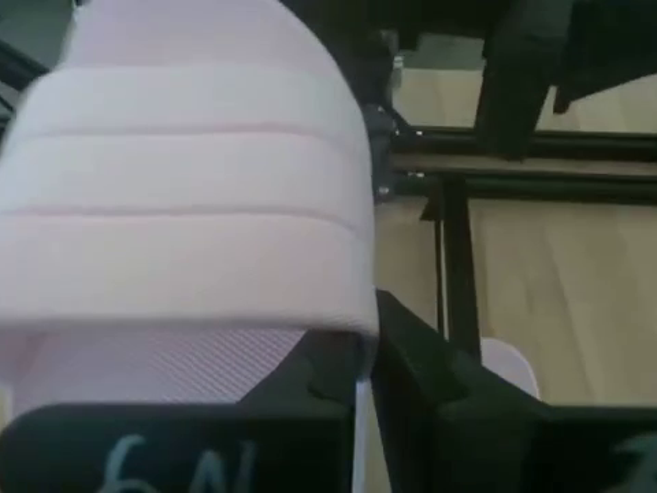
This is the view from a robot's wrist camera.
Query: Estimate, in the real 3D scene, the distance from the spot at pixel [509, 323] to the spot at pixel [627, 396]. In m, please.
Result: roughly 0.092 m
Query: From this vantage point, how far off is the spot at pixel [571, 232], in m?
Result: roughly 0.401 m
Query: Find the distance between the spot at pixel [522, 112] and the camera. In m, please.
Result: roughly 0.164 m
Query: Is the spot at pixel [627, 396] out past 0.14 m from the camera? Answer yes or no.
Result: yes
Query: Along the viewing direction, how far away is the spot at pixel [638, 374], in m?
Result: roughly 0.330 m
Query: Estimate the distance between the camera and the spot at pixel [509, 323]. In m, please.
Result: roughly 0.355 m
